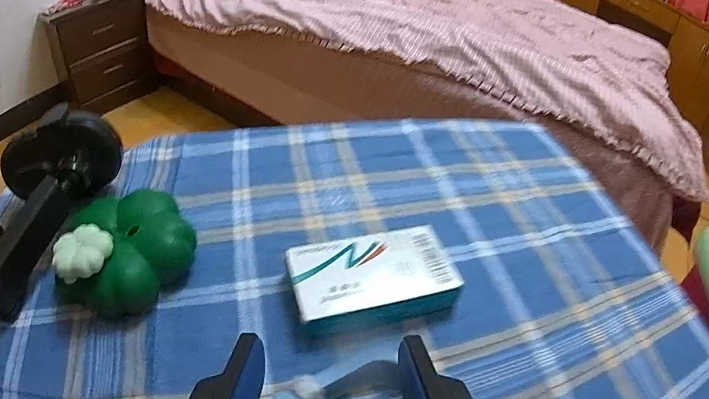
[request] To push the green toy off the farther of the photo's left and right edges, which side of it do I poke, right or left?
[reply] left
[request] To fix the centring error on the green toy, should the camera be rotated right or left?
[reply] left
